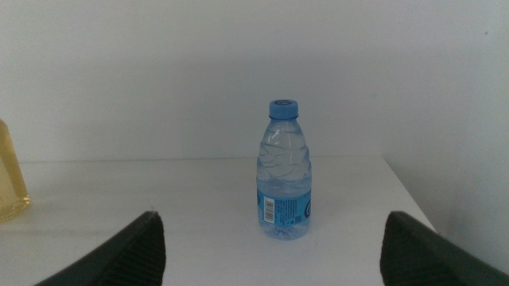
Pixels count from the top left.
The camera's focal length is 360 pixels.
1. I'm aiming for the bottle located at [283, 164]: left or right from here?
right
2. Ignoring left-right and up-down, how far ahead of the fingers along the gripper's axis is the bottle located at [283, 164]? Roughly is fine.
around 26 cm
